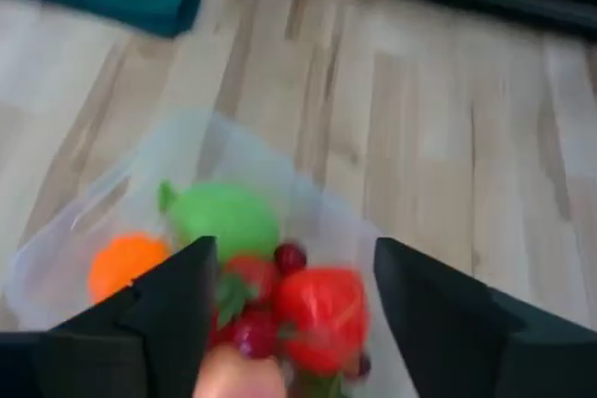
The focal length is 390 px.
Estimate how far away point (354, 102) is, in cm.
34.3
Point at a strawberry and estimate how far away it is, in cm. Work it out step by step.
Pixel: (321, 303)
Endpoints: (314, 268), (330, 374)
Apparent size = sqrt((330 - 314)**2 + (374 - 268)**2) = 107 px
Physical size ~ 5.8 cm
Distance = focal length * physical size / apparent size = 390 * 5.8 / 107 = 21.1 cm
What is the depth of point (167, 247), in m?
0.247
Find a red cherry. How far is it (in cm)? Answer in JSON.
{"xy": [288, 253], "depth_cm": 25.0}
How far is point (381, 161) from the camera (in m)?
0.320
